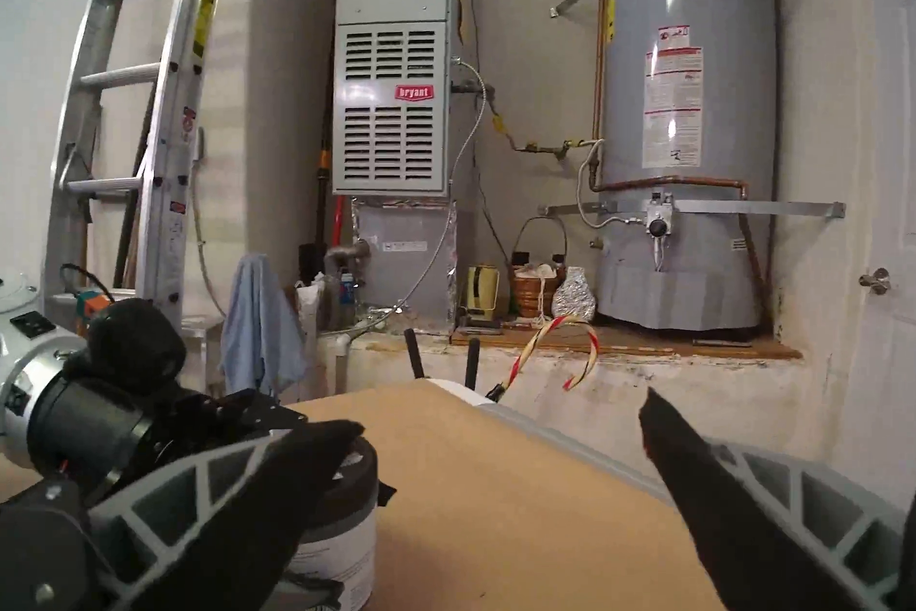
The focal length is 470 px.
For the white printed label @ [673, 70], is its width over 9 centimetres?
=> yes
Guess the length of the white printed label @ [673, 70]. [centimetres]
=> 38.4
Can you tell how far the white printed label @ [673, 70] is from the camera, in centimetres?
=> 144.4
